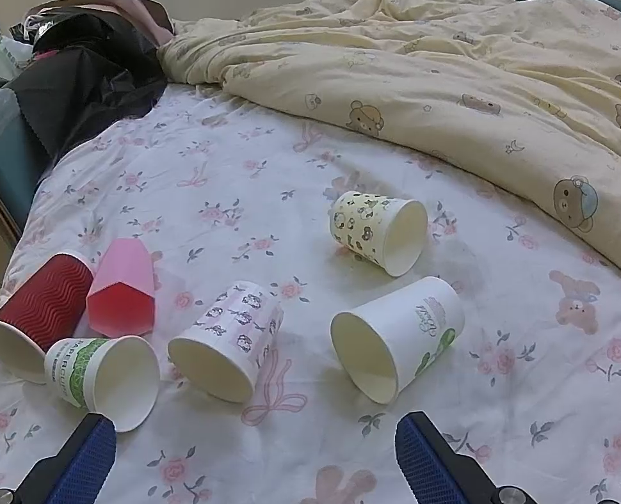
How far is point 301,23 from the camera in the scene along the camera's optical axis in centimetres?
78.9

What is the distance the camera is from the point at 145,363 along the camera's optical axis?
0.905 feet

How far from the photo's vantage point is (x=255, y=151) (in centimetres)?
55.2

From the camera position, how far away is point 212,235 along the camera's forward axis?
42.6cm

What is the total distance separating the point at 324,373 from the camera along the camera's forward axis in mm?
285

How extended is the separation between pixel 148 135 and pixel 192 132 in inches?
3.54

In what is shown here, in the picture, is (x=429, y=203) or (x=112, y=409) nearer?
(x=112, y=409)

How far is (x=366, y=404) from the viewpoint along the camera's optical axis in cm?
26.2

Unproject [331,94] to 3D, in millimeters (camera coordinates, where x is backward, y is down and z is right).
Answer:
(-529, -224, 35)

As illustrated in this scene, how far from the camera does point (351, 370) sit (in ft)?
0.919

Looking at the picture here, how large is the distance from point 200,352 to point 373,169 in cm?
30.5

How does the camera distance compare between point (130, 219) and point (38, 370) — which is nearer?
point (38, 370)

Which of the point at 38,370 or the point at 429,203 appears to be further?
the point at 429,203

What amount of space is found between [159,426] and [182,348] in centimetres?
7.2

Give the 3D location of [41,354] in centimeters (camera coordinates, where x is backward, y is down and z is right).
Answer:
(-27.0, 8.1, -22.7)

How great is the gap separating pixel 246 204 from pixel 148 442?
0.291 metres

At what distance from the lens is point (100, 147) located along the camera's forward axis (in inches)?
25.29

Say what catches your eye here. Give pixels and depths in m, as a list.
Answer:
- red ribbed cup (38, 315): 0.284 m
- yellow bear-print cup (380, 231): 0.321 m
- pink-patterned cup (230, 340): 0.250 m
- pink faceted cup (122, 289): 0.302 m
- plain white cup (396, 337): 0.232 m
